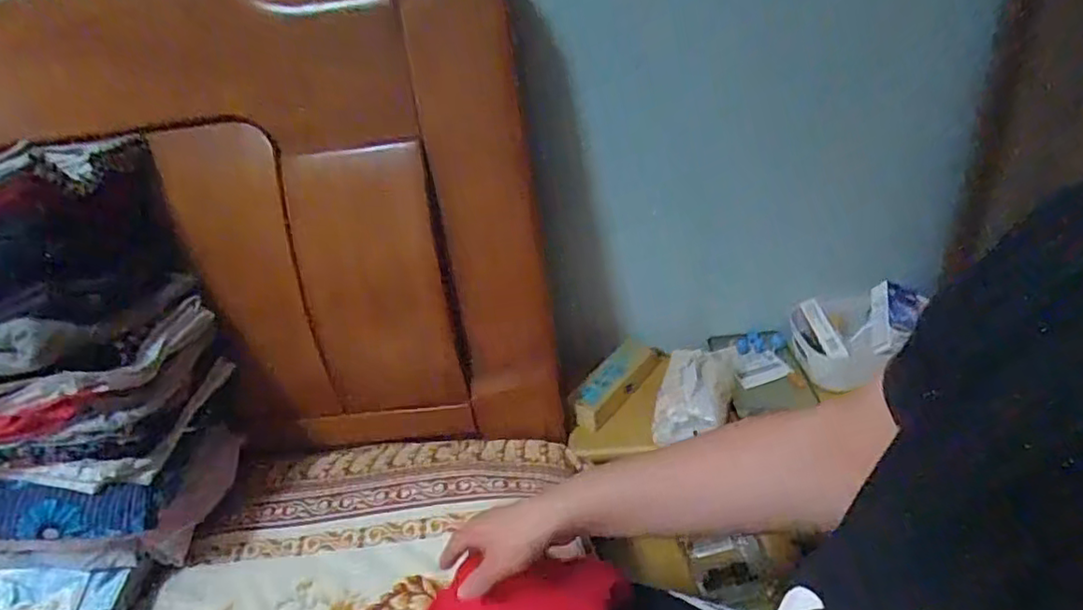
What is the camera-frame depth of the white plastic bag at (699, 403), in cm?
81.8
